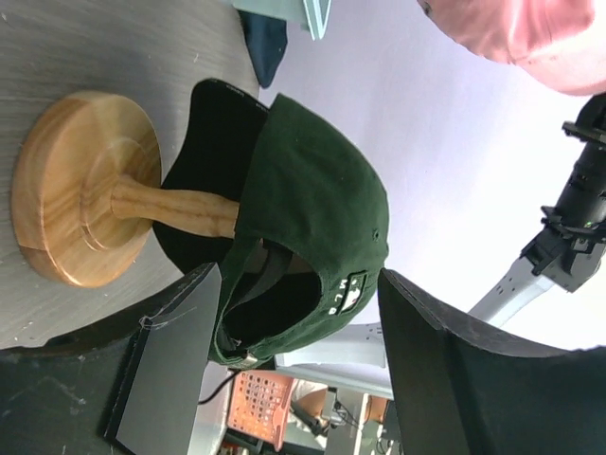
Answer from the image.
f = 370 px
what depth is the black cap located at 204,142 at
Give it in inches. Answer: About 13.0 in.
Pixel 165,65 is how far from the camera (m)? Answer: Roughly 0.373 m from the viewpoint.
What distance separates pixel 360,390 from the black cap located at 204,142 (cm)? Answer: Estimated: 75.5 cm.
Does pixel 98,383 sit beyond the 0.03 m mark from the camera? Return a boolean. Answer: true
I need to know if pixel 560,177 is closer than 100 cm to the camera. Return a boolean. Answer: true
